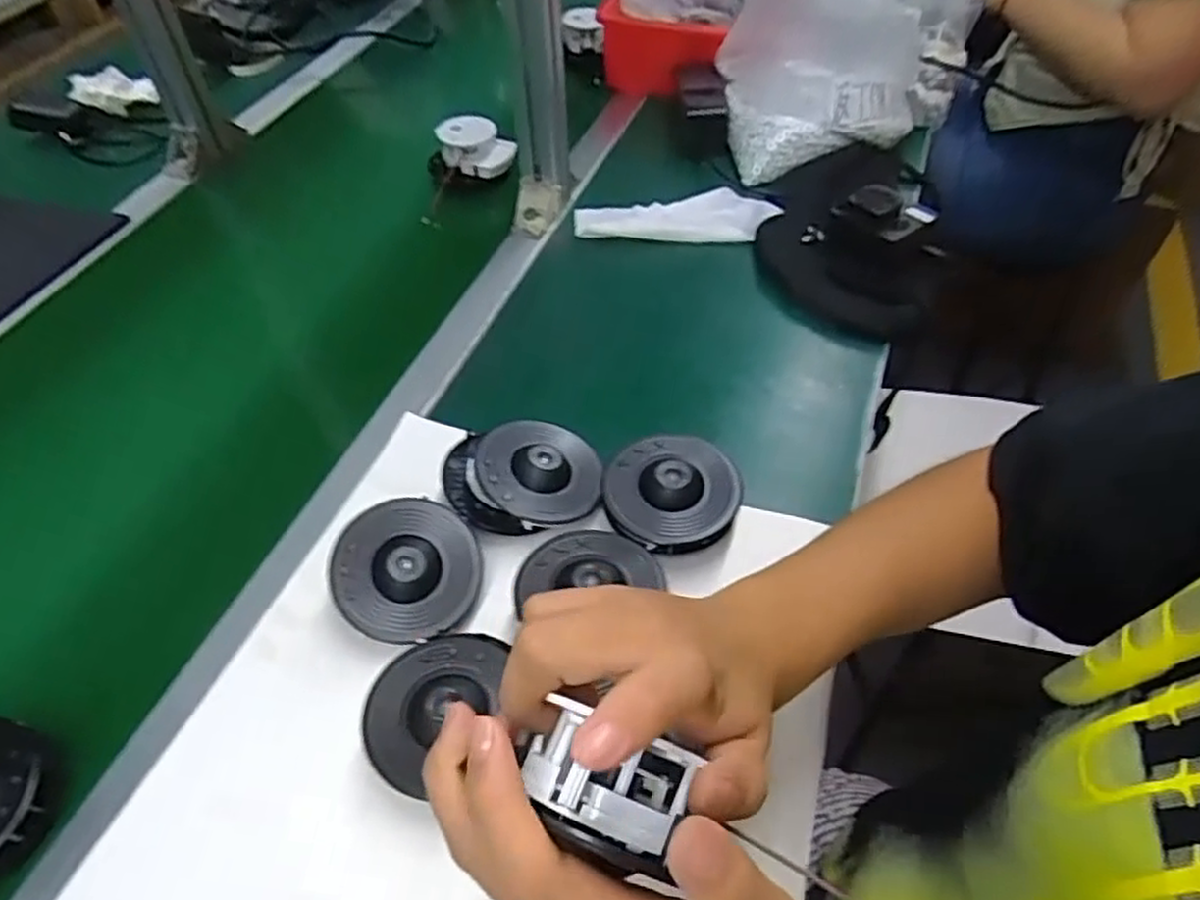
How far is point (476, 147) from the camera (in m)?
0.801
